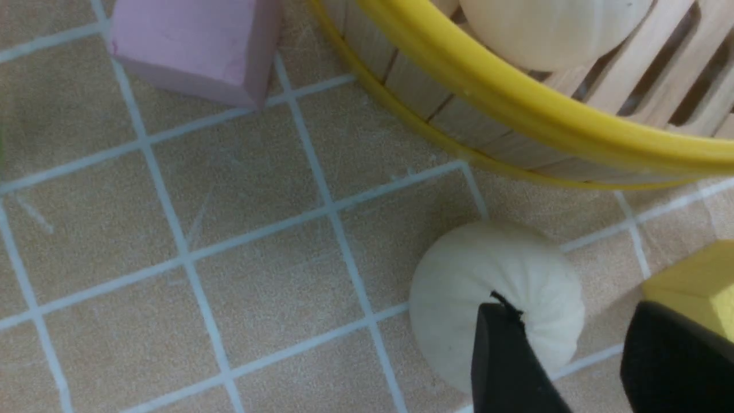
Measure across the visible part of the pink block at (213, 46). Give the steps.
Physical span ≈ 4.5 cm
Edges: (110, 29), (273, 56)
Apparent span = √((273 − 110)² + (56 − 29)²) = 165 px
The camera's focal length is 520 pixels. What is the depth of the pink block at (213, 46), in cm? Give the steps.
Distance = focal length × physical span ÷ apparent span = 520 × 4.5 ÷ 165 = 14.2 cm
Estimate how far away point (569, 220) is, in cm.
17.5
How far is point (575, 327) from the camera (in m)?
0.147
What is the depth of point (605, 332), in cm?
17.3
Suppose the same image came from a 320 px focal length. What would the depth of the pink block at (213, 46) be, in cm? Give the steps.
Distance = focal length × physical span ÷ apparent span = 320 × 4.5 ÷ 165 = 8.7 cm
